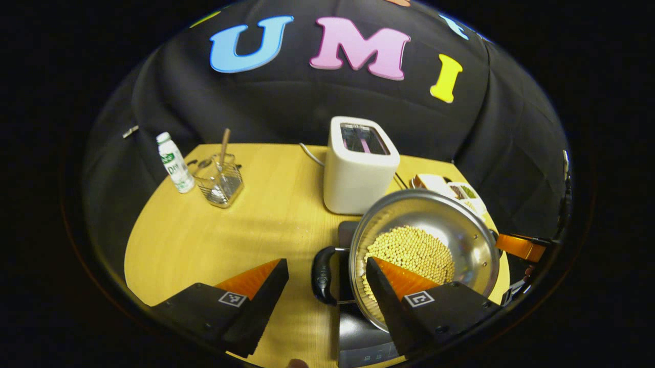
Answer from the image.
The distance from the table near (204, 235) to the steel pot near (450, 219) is 19.7 in.
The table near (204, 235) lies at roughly 10.4 in from the camera.
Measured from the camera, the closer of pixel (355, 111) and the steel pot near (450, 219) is the steel pot near (450, 219).
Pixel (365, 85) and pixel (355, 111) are 5.2 in apart.
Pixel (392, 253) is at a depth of 8.8 in.
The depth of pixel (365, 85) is 19.6 in.
